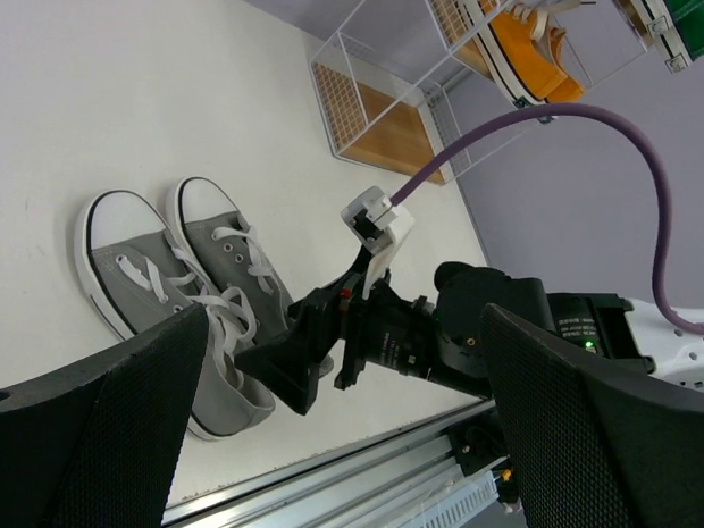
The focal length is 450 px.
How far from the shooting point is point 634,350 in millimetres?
300

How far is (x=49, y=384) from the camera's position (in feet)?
0.27

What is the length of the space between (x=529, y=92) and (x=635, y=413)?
594 mm

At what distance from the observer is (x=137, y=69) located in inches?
20.31

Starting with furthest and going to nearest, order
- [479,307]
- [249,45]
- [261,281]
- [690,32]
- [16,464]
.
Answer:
[249,45], [690,32], [261,281], [479,307], [16,464]

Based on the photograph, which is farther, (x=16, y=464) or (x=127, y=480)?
(x=127, y=480)

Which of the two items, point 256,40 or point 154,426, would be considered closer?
point 154,426

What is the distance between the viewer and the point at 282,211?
583 mm

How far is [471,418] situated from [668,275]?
0.45 m

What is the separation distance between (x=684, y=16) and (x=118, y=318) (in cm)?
70.4

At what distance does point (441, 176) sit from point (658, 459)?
34.47 inches

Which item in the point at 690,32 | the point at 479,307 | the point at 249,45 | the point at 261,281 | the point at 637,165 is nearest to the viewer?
the point at 479,307

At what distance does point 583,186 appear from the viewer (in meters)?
0.88

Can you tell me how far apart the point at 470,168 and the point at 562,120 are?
222 millimetres

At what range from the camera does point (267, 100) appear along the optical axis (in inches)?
25.68

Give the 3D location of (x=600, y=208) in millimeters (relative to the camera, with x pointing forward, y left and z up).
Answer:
(859, -482, 108)

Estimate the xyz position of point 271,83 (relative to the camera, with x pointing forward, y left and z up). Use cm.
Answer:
(67.7, 12.2, 27.5)

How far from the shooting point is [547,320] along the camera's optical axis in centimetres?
25.2

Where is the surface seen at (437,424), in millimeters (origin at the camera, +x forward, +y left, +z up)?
(619, -119, -223)

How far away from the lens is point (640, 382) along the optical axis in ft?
0.28

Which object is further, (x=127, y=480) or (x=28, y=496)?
(x=127, y=480)

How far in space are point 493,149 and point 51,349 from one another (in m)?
0.94

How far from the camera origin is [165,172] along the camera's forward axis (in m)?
0.49
